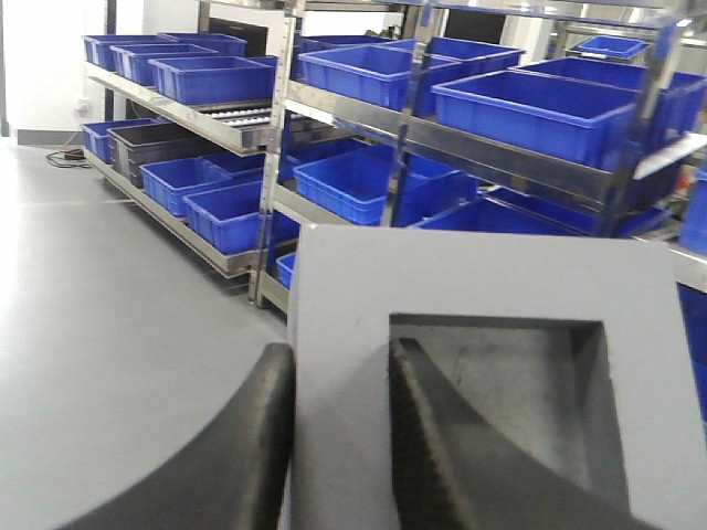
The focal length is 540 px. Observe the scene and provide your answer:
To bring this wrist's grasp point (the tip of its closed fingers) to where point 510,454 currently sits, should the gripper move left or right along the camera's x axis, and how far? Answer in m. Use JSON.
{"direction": "right", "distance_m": 0.023}

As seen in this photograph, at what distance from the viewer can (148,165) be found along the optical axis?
2.814 m

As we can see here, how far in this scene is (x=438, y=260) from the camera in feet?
0.426

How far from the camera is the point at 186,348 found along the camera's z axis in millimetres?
2003

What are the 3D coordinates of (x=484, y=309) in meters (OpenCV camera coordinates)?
(0.033, 0.016, 0.129)

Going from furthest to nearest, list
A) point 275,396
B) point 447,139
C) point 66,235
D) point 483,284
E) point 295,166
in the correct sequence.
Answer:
point 66,235, point 295,166, point 447,139, point 483,284, point 275,396

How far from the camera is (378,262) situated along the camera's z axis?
0.125m

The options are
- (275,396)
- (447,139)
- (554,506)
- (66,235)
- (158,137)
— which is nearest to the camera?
(554,506)

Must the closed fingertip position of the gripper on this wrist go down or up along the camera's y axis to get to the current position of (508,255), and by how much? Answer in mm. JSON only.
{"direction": "up", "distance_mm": 26}

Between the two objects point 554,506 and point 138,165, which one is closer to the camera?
point 554,506

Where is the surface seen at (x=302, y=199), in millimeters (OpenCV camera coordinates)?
(-151, -156, 2032)

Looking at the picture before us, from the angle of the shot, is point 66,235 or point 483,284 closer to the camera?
point 483,284

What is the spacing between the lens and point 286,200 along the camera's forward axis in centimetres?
211.5

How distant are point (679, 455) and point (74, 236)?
295.9 centimetres

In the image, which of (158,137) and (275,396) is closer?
(275,396)

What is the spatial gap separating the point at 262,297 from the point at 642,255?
227.2 centimetres

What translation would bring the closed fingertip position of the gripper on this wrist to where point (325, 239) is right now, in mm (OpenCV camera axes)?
(-4, -31, 1)

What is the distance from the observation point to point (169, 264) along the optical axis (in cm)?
259.8

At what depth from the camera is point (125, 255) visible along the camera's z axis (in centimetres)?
261.5

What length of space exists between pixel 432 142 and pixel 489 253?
56.69 inches

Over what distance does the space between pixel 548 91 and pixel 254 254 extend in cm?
132.7

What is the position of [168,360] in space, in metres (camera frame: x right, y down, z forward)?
(-0.609, 0.419, 1.915)

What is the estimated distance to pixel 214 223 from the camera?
7.406 feet

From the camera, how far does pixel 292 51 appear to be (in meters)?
2.006

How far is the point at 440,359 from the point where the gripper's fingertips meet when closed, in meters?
0.027

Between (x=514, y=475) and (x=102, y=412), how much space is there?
5.885ft

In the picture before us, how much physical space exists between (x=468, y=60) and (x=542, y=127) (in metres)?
0.605
